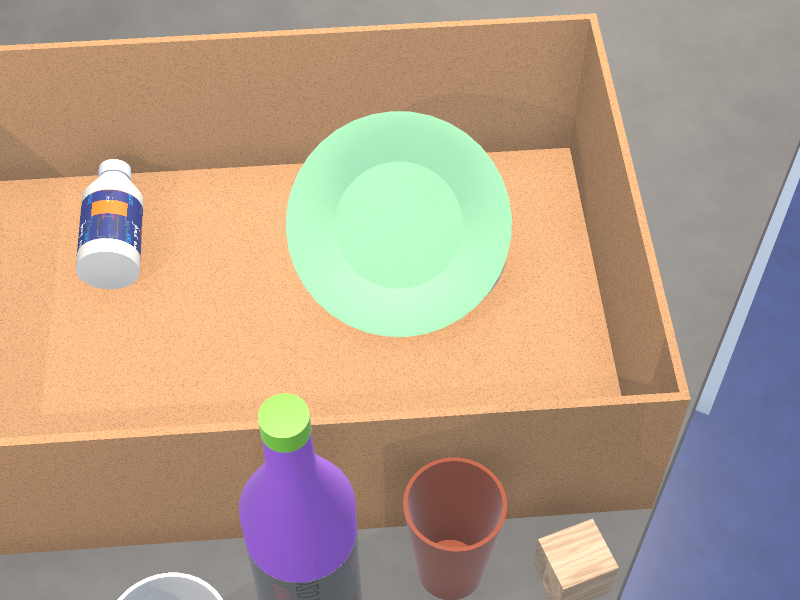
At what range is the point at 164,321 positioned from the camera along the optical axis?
1136mm

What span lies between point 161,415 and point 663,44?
2.176ft

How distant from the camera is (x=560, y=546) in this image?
964mm

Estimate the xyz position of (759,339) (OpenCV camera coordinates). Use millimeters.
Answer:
(628, 69, 2221)

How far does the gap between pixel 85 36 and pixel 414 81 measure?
405 millimetres

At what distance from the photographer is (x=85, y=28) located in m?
1.363

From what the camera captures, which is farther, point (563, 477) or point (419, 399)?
point (419, 399)

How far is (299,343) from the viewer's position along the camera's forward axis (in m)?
1.122

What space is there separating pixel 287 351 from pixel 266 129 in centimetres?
22.6

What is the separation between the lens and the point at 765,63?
1.330 m

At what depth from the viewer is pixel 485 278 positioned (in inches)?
43.82

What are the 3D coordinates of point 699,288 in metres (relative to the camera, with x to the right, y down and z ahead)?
(0.273, -0.010, 1.160)

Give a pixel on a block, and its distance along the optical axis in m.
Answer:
[575, 563], 0.956 m

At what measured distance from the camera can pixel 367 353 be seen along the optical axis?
3.662ft

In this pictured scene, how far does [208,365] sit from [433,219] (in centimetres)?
23.5

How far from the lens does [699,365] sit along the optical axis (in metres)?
1.112

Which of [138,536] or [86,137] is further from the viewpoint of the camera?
[86,137]

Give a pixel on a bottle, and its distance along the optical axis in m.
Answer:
(110, 229), 1.127 m

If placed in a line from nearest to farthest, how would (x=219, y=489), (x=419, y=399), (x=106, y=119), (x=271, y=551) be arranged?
(x=271, y=551)
(x=219, y=489)
(x=419, y=399)
(x=106, y=119)
